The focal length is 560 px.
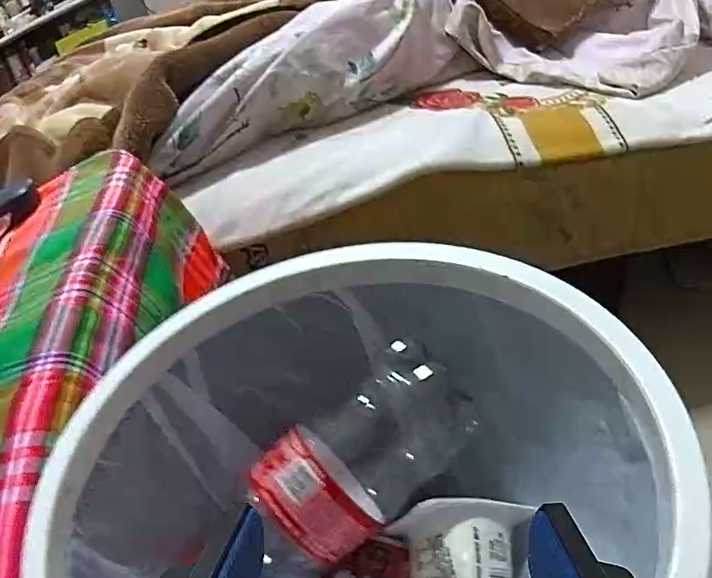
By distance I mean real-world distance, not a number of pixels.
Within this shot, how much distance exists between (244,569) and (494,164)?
532mm

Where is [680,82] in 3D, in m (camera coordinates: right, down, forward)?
(0.444, -0.311, 0.654)

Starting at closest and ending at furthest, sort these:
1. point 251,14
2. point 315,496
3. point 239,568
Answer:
point 239,568 < point 315,496 < point 251,14

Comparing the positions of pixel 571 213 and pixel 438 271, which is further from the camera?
pixel 571 213

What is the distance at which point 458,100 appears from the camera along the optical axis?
68.2cm

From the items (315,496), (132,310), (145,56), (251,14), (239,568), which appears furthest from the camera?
(145,56)

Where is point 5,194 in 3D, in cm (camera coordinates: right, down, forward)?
(-31.7, -9.8, 43.4)

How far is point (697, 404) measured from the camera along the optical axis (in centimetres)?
69.0

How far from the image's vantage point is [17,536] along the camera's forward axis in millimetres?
178

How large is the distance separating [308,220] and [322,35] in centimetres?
24.6

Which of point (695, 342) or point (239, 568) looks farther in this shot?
point (695, 342)

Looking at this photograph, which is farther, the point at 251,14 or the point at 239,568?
the point at 251,14

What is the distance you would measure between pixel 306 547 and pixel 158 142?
1.751 feet

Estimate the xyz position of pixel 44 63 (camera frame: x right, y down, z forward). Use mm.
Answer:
(-1399, -1071, 2098)

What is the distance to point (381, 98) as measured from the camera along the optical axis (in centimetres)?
69.7

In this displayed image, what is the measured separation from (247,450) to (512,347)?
0.474ft

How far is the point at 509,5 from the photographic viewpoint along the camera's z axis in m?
0.740

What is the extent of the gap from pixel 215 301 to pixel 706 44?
94.5cm

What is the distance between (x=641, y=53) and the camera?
0.661 metres

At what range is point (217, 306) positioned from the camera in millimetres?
248

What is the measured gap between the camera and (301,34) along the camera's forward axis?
0.632 metres

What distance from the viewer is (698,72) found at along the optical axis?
674 millimetres

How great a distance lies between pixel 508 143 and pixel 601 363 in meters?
0.443
